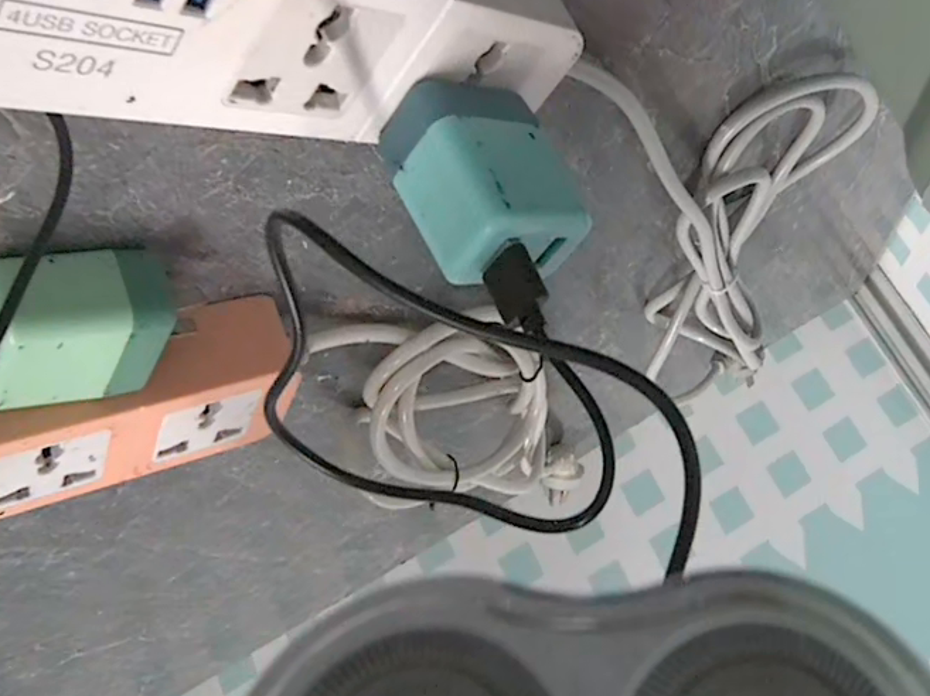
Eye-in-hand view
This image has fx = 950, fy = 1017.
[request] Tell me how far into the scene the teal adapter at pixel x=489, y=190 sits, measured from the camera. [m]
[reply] 0.232
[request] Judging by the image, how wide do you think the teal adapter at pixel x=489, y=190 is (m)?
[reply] 0.042
